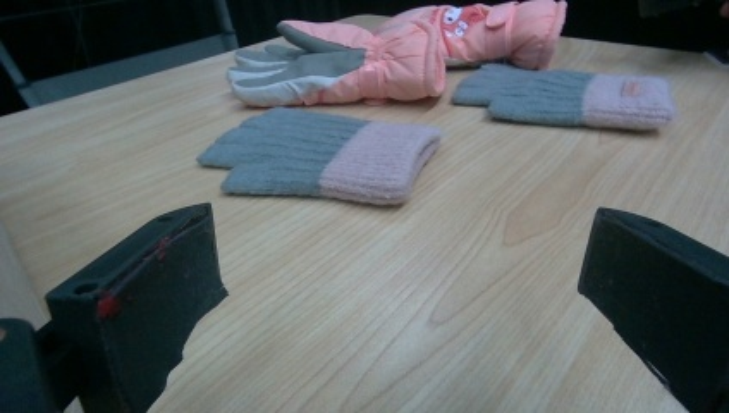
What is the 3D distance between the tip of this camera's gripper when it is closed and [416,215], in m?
0.092

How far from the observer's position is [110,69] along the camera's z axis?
1.368 m

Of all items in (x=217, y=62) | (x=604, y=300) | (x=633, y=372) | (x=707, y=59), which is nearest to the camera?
(x=604, y=300)

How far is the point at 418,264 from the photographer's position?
0.570 feet

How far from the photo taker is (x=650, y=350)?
0.229 ft

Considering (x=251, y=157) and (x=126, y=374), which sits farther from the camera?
(x=251, y=157)

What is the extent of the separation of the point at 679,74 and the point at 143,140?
18.59 inches

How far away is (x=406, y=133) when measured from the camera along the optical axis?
241 millimetres

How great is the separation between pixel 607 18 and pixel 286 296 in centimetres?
54.5

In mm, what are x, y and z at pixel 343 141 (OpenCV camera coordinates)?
(-13, -42, 247)

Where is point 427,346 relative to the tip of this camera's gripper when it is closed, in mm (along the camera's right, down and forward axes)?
(14, 46, 27)

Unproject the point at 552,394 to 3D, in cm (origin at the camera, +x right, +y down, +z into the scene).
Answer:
(6.3, 6.3, 12.2)

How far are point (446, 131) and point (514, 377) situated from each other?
18.8 centimetres

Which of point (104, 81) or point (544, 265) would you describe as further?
point (104, 81)

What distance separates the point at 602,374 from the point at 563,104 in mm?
208

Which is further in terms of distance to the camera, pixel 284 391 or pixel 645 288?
pixel 284 391

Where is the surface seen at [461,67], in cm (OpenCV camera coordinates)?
(10.1, -14.1, 38.0)

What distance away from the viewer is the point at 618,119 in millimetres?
254

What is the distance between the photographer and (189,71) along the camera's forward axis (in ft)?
1.512

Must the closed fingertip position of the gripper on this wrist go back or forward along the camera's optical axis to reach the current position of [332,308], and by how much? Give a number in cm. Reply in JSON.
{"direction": "forward", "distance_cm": 4.5}

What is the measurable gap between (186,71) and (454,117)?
351 mm

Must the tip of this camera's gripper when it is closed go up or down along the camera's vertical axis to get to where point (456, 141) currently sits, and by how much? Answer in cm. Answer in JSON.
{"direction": "up", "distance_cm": 5.2}

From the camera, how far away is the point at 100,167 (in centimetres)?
27.4

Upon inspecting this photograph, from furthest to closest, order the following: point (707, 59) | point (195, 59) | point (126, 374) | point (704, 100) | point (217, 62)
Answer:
1. point (195, 59)
2. point (217, 62)
3. point (707, 59)
4. point (704, 100)
5. point (126, 374)

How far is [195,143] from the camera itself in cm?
29.4

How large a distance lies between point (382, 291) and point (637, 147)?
0.669ft

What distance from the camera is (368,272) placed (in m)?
0.172
